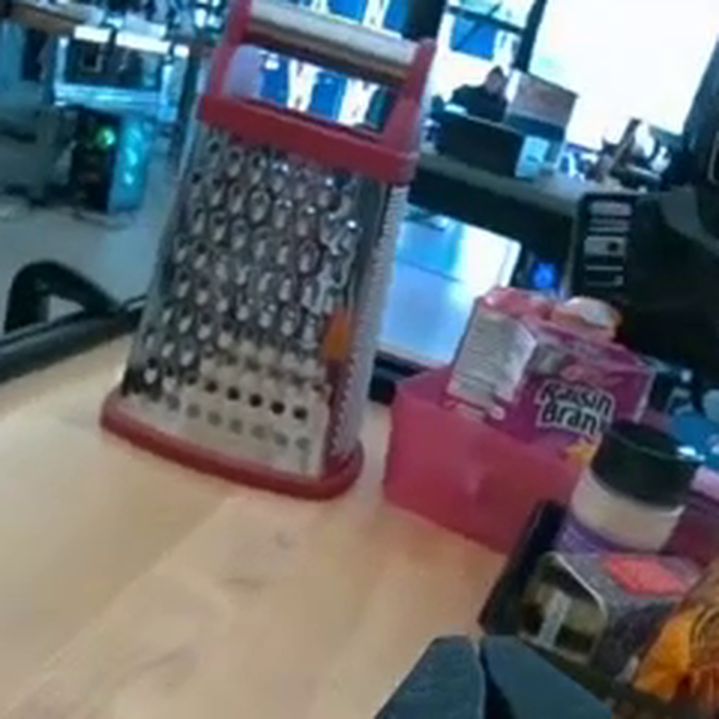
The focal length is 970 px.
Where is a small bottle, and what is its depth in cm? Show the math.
Position in the image: (633, 486)
Edges: (584, 477), (675, 522)
Span in the image = √((675 - 584)² + (522 - 477)²) = 102 px
Physical span ≈ 4.4 cm
Depth = focal length · physical span / span in the image = 970 · 4.4 / 102 = 41.8 cm
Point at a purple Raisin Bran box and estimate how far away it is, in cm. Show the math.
Position in the image: (546, 381)
Edges: (516, 438), (574, 327)
Span in the image = √((574 - 516)² + (438 - 327)²) = 125 px
Physical span ≈ 6.9 cm
Depth = focal length · physical span / span in the image = 970 · 6.9 / 125 = 53.5 cm
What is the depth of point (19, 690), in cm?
33.5
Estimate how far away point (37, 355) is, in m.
0.598
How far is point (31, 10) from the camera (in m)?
4.065
